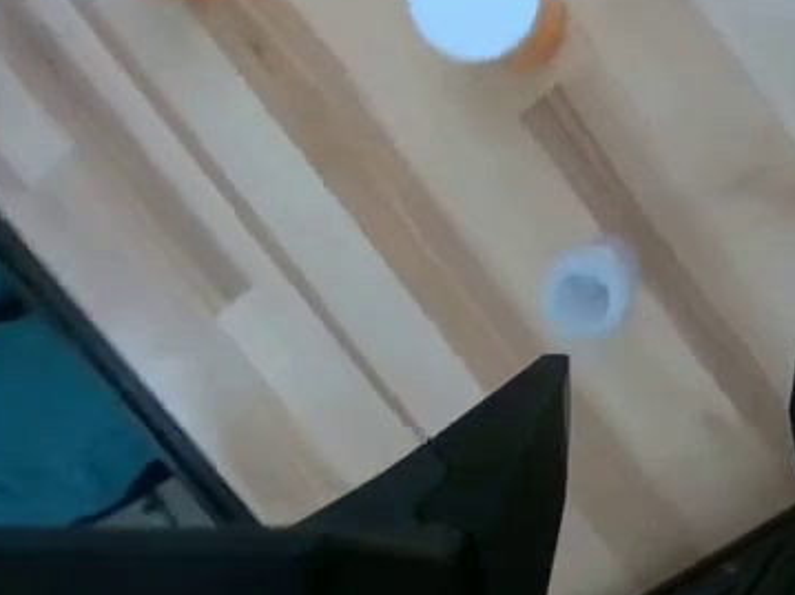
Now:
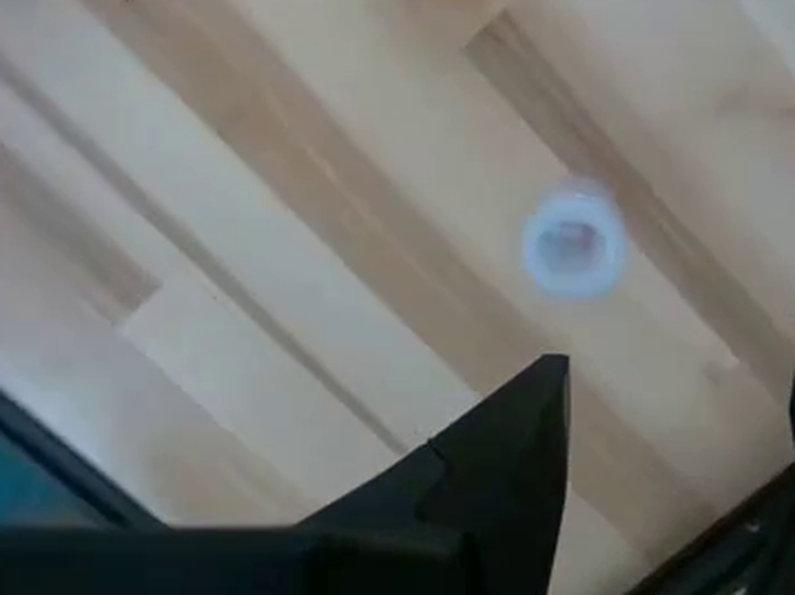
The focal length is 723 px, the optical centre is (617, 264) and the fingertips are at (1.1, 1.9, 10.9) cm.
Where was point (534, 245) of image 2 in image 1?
[554, 288]
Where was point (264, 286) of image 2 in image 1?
[334, 295]
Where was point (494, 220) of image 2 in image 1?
[530, 262]
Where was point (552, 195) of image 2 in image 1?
[580, 246]
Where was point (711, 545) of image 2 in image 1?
[696, 578]
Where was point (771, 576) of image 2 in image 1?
out of view
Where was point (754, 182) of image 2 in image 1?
[764, 252]
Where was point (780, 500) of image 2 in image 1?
[767, 539]
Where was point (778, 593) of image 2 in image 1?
out of view
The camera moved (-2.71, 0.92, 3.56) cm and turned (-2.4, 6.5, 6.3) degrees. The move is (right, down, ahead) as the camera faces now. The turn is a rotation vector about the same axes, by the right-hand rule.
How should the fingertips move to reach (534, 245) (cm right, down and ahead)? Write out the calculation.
Same point in image 1: (554, 288)
Lens distortion: small
With the camera's turn undone = (554, 288) rotated by (2.4, -6.5, -6.3) degrees = (472, 269)
Parallax in x = 472 - 534 = -62 px
Pixels from centre = 472 - 617 = -145 px
Depth = (focal length × move right - pixels from centre × move ahead) / parallax = (723 × (-2.71) - (-145) × 3.56) / (-62) = (-1959.33 - (-516.2)) / (-62) = -1443.13 / (-62) = 23.3 cm
Right of the camera = (x - centre x) × depth / focal length = (534 - 617) × 23.3 / 723 = -2.7 cm
Down from the camera = (y - centre y) × depth / focal length = (245 - 264) × 23.3 / 723 = -0.6 cm
From the fingertips = (right, down, depth) - fingertips = (-2.7, -0.6, 23.3) - (1.1, 1.9, 10.9) = (-3.8, -2.5, 12.4) cm
Would the fingertips close on that exact spot? no
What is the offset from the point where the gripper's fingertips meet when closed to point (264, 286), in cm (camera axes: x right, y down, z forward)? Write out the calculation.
Same point in image 1: (334, 295)
Lens distortion: small, but the shift is too small to rely on once the turn is undone
Estimated depth ≈ 28.8 cm
Right of the camera = (x - centre x) × depth / focal length = (264 - 617) × 28.8 / 723 = -14.1 cm
Down from the camera = (y - centre y) × depth / focal length = (286 - 264) × 28.8 / 723 = 0.9 cm
From the fingertips = (right, down, depth) - fingertips = (-14.1, 0.9, 28.8) - (1.1, 1.9, 10.9) = (-15.2, -1.0, 17.9) cm
Would the fingertips close on that exact spot? no
